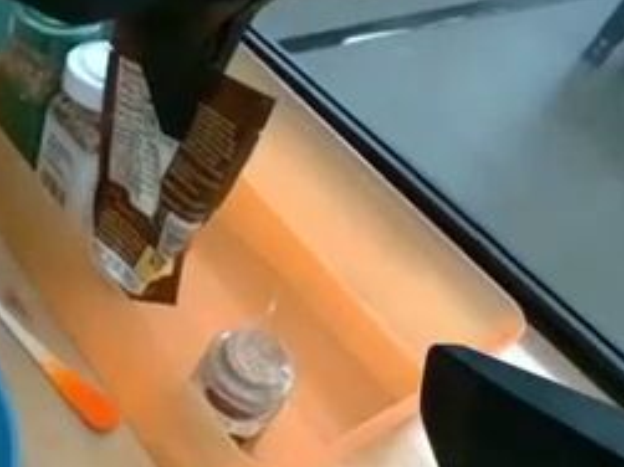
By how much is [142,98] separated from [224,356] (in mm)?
114

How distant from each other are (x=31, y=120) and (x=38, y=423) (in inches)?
5.75

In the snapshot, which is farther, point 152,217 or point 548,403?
point 152,217

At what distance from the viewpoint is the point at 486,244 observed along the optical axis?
54.3 cm

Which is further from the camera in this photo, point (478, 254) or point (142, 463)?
point (478, 254)

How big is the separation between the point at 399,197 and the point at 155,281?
0.528 feet

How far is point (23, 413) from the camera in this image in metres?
0.342

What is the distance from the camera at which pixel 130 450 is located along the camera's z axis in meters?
0.354

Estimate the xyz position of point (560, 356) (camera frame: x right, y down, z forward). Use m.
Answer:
(0.141, 0.073, 0.521)

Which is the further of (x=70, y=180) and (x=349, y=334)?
(x=349, y=334)

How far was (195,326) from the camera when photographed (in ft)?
1.379

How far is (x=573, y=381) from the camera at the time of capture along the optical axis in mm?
508

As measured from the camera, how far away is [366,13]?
277.6 centimetres

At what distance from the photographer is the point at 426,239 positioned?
18.08 inches

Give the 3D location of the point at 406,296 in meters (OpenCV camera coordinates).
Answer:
(0.050, 0.036, 0.483)

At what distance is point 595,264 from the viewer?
225.5 cm

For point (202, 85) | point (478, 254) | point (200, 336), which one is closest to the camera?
point (202, 85)

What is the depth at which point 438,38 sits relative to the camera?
9.284ft

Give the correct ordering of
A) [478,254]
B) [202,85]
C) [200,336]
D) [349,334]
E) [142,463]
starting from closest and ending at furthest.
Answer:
[202,85], [142,463], [200,336], [349,334], [478,254]

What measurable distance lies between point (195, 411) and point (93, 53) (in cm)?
16.6

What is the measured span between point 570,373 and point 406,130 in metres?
1.895

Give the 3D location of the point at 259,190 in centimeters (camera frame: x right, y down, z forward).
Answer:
(-3.4, -2.7, 51.6)
